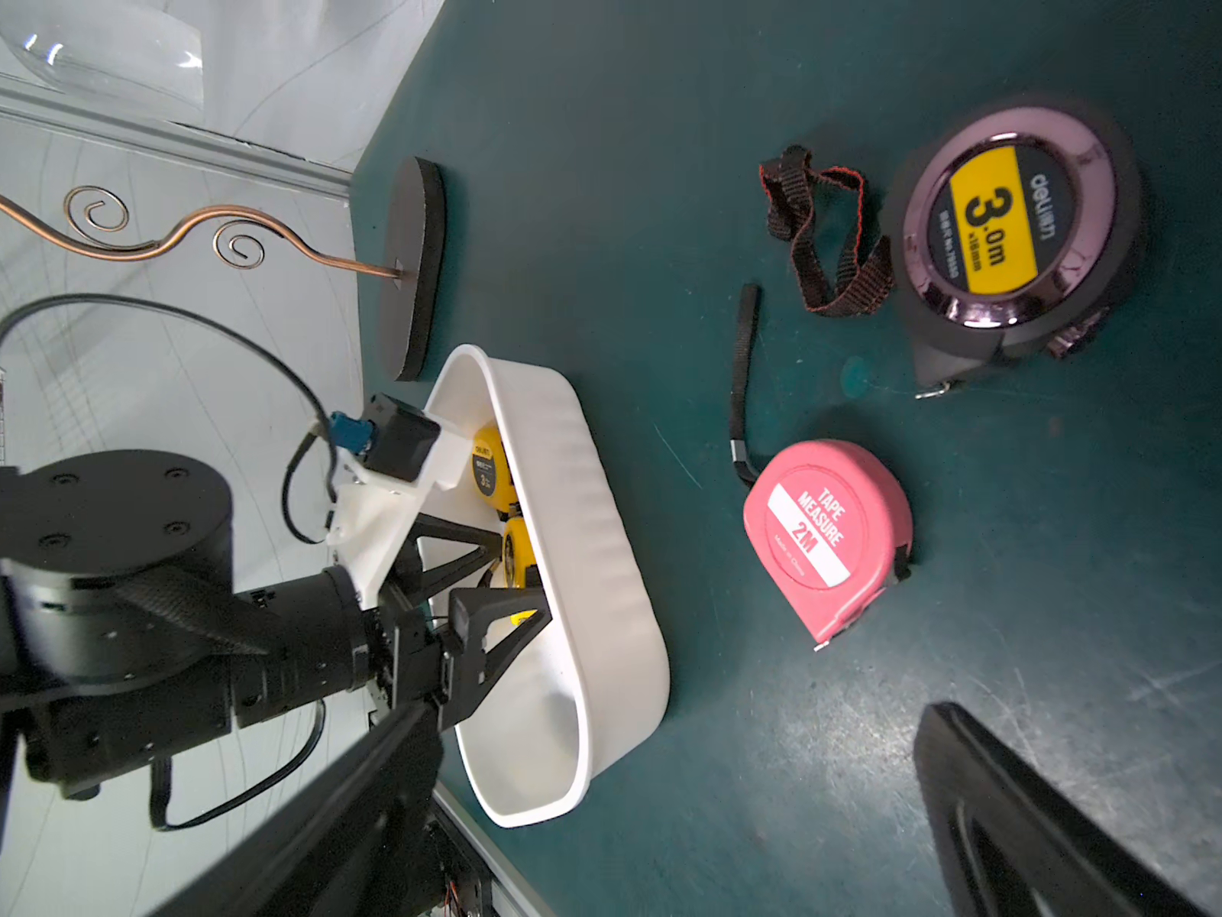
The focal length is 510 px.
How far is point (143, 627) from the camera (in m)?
0.19
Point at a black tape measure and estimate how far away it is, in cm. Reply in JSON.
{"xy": [1013, 212], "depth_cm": 13.2}
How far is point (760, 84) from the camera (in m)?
0.23
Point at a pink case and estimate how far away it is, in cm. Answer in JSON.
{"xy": [829, 520], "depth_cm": 18.6}
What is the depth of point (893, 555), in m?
0.17
